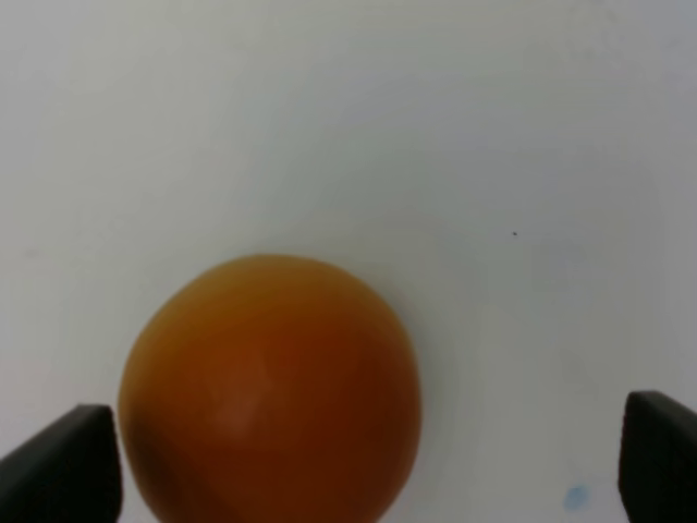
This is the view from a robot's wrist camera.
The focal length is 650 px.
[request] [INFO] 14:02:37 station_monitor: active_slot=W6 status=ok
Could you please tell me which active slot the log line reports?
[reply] The log line reports the active slot as W6.
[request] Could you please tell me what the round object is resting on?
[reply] A pale, whitish surface
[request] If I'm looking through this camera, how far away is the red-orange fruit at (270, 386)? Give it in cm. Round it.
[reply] 12 cm
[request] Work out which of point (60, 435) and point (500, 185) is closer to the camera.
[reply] Point (60, 435)
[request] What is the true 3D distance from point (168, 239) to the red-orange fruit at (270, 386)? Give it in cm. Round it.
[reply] 6 cm
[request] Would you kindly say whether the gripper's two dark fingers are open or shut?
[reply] The gripper's fingers are open, with a gap between them.
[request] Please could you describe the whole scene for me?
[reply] A smooth, round, orange-red object that looks like a fruit sits on a pale, whitish surface. Two dark gripper fingertips show at the lower left and right edges. The surface also has a small blue mark and a tiny dark speck.
